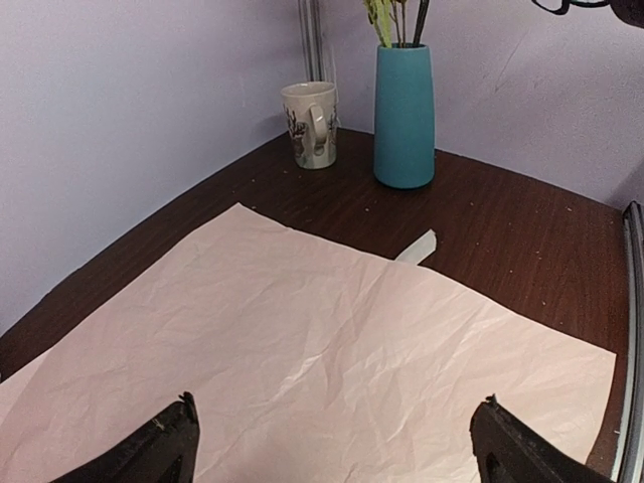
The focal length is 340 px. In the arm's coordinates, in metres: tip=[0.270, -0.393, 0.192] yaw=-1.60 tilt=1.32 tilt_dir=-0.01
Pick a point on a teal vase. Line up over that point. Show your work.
Teal vase: at (404, 156)
Where the gripper would land: below the picture
Gap right in the picture ≈ 0.092 m
Gap up in the picture ≈ 0.412 m
Picture right, in the arm's axes = (cos(yaw), sin(yaw)) = (cos(-1.60), sin(-1.60)) = (-0.029, -1.000)
Picture up, in the arm's axes = (-sin(yaw), cos(yaw)) = (1.000, -0.029)
Move = gap right × picture right + gap up × picture up = 0.092 × (-0.029, -1.000) + 0.412 × (1.000, -0.029) = (0.409, -0.104) m
Target = tip + move = (0.270, -0.393) + (0.409, -0.104) = (0.679, -0.497) m
Length of the move = √(0.409² + (-0.104)²) = 0.422 m
Already lined up (within 0.02 m)? 0.422 ≥ 0.02, so no
